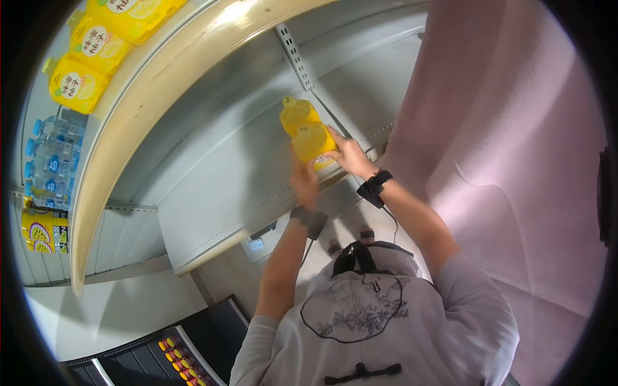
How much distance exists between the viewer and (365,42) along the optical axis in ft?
1.733

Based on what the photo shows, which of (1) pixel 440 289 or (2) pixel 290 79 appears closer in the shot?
(1) pixel 440 289

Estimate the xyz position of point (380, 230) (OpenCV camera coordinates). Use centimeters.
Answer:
(44.9, 22.7, 125.3)

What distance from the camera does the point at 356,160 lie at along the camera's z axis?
407mm

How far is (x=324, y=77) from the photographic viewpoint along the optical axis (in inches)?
24.52

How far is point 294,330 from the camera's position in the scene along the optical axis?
219 mm

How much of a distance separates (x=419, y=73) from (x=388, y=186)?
8.85 inches

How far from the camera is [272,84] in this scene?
0.560 metres

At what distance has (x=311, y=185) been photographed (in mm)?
455

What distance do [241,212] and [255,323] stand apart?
0.422 m

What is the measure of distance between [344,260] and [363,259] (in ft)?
0.149

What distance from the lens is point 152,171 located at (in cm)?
55.5

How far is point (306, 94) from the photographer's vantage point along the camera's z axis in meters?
0.640

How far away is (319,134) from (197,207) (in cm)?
56.3

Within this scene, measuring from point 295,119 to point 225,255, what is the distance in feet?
4.849

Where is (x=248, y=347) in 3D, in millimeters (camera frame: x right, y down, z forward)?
(-90, 211, 207)

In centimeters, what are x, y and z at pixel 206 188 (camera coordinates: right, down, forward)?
(-40.0, -3.2, 66.8)

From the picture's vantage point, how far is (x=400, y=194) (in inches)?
13.74

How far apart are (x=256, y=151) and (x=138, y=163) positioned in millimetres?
435
